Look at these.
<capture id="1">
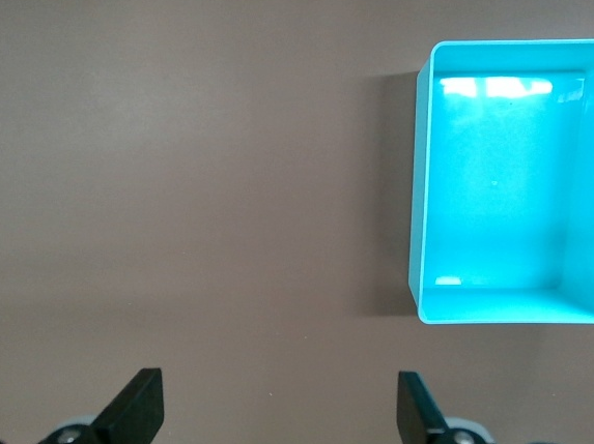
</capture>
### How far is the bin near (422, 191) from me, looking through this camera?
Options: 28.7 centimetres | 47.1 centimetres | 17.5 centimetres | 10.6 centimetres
47.1 centimetres

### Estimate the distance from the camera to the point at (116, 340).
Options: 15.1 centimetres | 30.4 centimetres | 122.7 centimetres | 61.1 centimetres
61.1 centimetres

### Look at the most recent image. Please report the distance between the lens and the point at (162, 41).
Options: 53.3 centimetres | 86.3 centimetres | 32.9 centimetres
53.3 centimetres

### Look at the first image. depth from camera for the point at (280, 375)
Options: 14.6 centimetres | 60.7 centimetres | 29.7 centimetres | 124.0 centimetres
60.7 centimetres

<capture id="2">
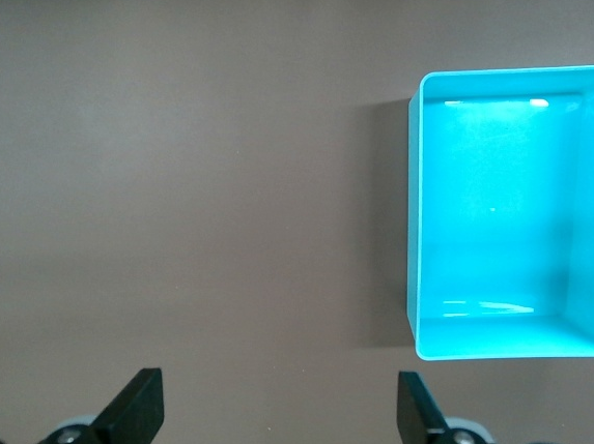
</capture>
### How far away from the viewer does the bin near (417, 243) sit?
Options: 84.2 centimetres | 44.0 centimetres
44.0 centimetres

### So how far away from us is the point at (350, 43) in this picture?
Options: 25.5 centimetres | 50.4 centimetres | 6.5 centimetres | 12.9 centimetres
50.4 centimetres

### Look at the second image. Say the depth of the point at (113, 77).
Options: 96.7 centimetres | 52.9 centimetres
52.9 centimetres

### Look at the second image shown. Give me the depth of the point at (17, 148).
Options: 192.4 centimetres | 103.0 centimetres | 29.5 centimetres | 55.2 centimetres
55.2 centimetres

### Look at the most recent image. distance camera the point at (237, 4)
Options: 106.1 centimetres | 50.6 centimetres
50.6 centimetres

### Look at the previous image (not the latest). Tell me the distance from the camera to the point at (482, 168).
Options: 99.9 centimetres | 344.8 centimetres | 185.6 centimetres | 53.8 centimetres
53.8 centimetres

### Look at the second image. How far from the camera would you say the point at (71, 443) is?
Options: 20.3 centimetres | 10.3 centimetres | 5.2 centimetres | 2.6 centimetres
10.3 centimetres

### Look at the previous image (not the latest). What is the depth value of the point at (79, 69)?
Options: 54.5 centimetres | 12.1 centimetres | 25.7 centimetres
54.5 centimetres

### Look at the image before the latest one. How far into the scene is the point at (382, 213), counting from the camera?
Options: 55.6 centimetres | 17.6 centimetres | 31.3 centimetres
55.6 centimetres

